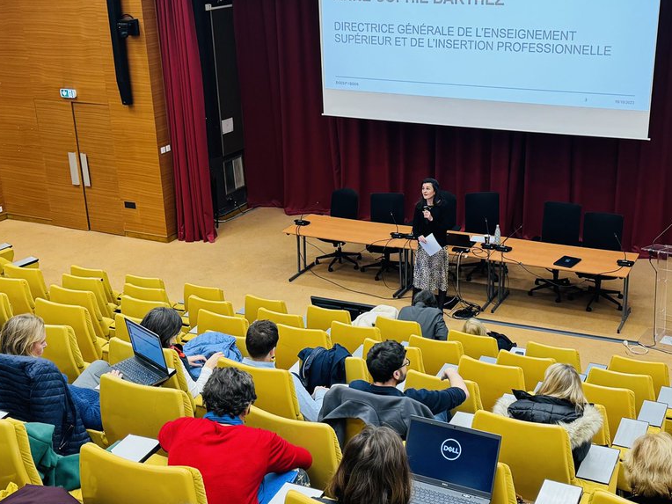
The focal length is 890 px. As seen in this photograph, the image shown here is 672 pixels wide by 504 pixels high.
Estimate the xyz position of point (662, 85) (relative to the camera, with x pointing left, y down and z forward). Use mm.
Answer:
(-3755, -1911, 10089)

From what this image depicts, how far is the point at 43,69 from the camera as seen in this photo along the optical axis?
39.4ft

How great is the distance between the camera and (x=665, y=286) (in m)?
8.62

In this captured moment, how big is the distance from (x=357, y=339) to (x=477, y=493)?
300 centimetres

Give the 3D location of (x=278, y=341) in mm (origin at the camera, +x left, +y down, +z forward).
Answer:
(397, 622, 6199)

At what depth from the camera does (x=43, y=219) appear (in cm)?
1287

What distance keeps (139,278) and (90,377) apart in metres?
3.05

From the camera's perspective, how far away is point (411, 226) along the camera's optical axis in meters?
10.8

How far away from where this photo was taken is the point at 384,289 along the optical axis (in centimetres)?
1021

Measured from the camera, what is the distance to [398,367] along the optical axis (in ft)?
15.7

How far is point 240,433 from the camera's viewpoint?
371 cm

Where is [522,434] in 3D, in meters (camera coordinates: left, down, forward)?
(-0.90, 0.89, 4.28)

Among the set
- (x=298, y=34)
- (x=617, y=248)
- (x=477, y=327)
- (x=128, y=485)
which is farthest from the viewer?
(x=298, y=34)

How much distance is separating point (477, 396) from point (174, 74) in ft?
24.1

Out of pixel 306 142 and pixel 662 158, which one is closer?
pixel 662 158

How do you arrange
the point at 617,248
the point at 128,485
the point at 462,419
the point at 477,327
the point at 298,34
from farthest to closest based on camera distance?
the point at 298,34 > the point at 617,248 > the point at 477,327 > the point at 462,419 > the point at 128,485

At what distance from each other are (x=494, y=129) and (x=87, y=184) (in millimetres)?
5555

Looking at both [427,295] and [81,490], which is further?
[427,295]

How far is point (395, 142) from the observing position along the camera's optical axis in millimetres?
11876

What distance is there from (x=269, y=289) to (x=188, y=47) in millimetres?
3378

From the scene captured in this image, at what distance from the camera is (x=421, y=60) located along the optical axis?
10381 millimetres

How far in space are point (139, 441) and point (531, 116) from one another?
7.04 m

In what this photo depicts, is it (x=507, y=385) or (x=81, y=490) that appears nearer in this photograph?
(x=81, y=490)
